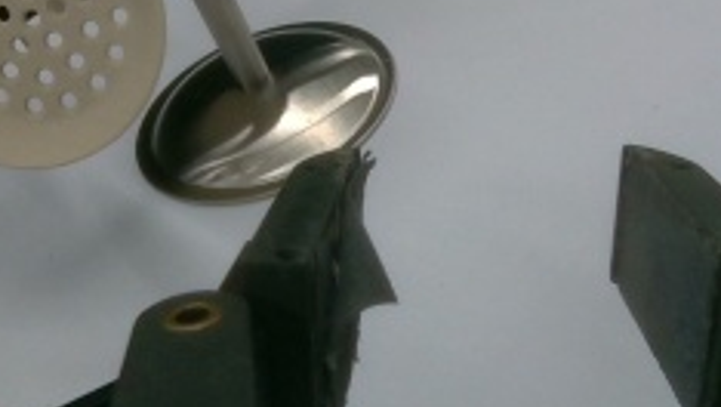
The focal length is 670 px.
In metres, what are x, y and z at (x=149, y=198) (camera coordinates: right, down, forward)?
(-0.103, -0.003, 0.343)

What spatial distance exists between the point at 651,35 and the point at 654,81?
3.7 centimetres

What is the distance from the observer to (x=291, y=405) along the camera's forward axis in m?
0.080

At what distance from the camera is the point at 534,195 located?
280 mm

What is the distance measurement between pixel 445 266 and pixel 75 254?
17.8cm

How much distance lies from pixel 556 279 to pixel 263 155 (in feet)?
0.519

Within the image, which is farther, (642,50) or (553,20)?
(553,20)

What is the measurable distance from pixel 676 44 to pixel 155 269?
27.1 centimetres

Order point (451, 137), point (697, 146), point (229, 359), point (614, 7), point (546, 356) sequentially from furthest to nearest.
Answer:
point (614, 7), point (451, 137), point (697, 146), point (546, 356), point (229, 359)

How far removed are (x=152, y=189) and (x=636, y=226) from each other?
29.1 cm

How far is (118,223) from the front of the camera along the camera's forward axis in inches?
13.28

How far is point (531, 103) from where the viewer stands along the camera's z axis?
317mm

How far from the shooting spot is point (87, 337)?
295mm

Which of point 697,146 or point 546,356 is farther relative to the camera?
point 697,146

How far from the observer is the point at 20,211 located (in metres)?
0.363

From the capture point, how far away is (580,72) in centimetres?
32.1

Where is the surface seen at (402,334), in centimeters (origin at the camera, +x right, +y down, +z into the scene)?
(1.6, 4.9, 25.5)

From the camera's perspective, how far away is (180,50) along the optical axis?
17.00 inches

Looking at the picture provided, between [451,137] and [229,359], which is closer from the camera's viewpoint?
[229,359]

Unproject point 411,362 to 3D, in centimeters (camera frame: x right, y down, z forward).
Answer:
(1.9, 5.7, 24.6)

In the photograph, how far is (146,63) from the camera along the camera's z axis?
25.8 cm

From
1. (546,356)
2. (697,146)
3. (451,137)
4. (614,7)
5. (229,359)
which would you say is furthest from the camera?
(614,7)

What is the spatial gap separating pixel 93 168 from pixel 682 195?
34.3 cm
